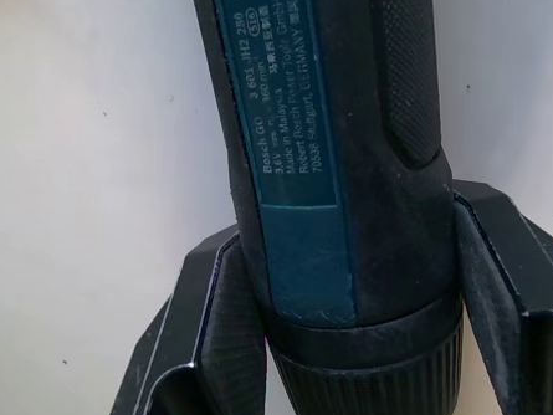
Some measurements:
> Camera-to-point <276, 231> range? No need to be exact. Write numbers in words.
seventy-two millimetres
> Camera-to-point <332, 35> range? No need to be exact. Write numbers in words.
sixty millimetres
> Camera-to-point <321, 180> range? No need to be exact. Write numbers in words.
sixty-seven millimetres
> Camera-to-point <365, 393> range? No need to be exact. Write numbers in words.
seventy-nine millimetres
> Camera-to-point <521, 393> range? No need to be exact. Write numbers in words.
sixty-three millimetres
